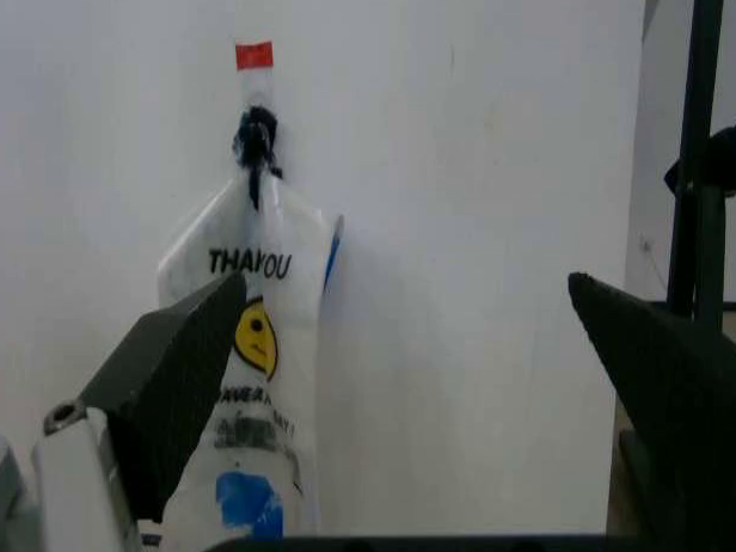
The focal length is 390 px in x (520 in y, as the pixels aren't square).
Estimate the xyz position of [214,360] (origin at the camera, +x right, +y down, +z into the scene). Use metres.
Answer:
(-0.041, 0.017, 0.104)

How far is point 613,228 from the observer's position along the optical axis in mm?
537

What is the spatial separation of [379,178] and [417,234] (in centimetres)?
7.9

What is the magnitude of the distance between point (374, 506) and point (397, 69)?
0.472 metres

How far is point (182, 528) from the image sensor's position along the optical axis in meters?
0.595

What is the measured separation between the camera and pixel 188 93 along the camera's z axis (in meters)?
0.528

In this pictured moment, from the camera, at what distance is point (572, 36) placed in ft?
1.683

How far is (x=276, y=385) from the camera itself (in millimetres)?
493

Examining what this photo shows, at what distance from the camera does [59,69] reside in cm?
52.7

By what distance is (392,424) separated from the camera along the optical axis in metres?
0.569

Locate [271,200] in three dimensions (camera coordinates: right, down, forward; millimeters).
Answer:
(-124, -73, 500)

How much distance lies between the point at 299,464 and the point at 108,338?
0.331 metres

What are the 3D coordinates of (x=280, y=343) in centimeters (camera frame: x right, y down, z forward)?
(-10.9, 6.3, 48.2)

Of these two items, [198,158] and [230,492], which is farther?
[198,158]

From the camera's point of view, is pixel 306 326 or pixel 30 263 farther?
pixel 30 263

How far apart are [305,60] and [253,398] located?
1.202ft

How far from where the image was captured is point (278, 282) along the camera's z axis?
18.84 inches

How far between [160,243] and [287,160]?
204 mm

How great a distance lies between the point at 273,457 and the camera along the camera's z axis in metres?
0.567

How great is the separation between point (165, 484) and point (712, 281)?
1035mm
